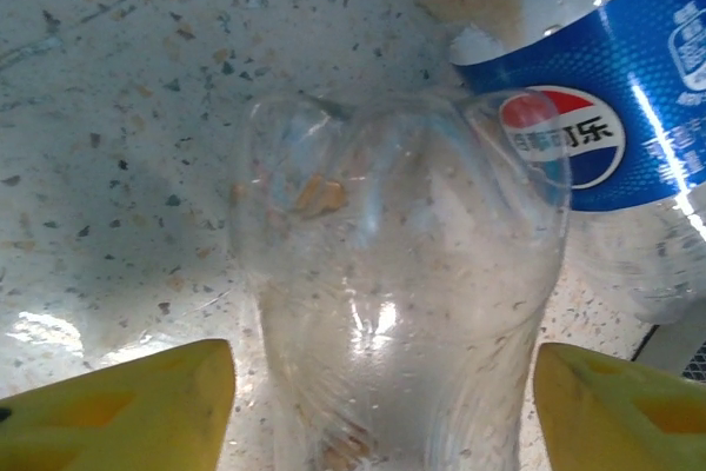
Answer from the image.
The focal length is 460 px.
wrist frame vert delta from the gripper's centerline to the blue-labelled bottle @ [635, 93] (cm; use signs: + is up)	5.2
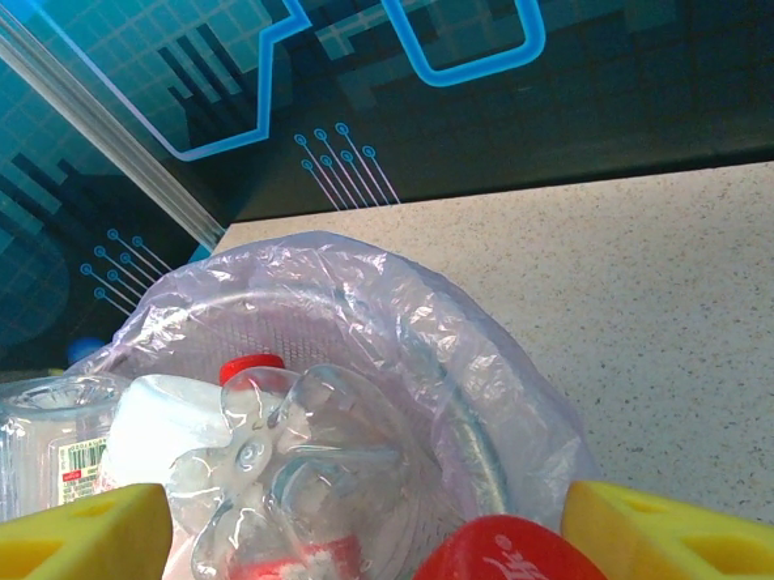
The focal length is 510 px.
wrist frame vert delta from the gripper's centerline to the lavender bag @ [462, 352] (cm; count up as positive)	0.8
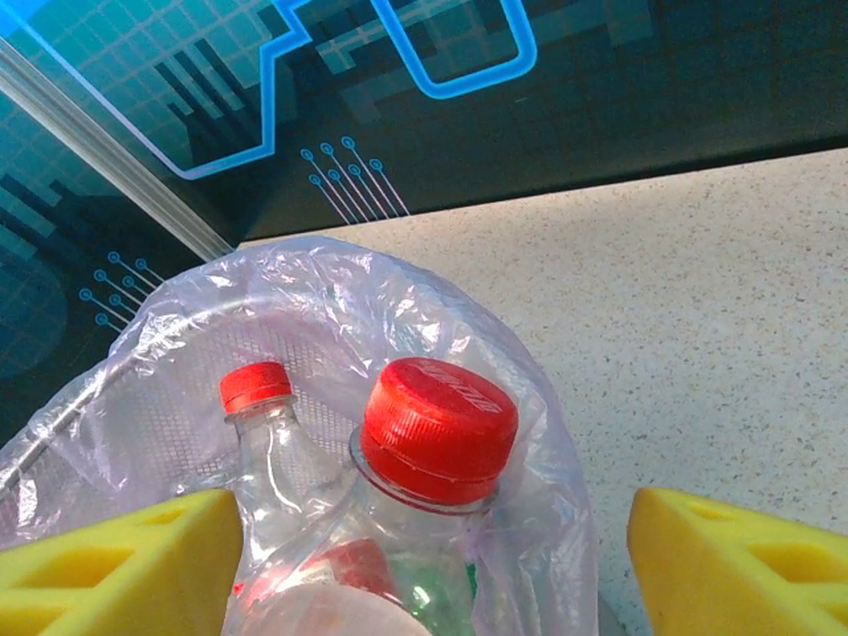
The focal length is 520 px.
wrist frame vert delta from the gripper's centerline to the red-capped bottle @ [435, 431] (cm; use signs: + is up)	1.3
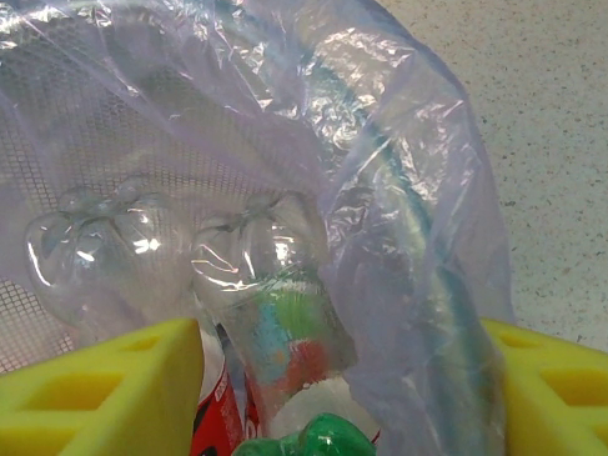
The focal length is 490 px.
wrist frame vert delta from the gripper's centerline to the bin @ [442, 232] (cm; count up as positive)	2.5
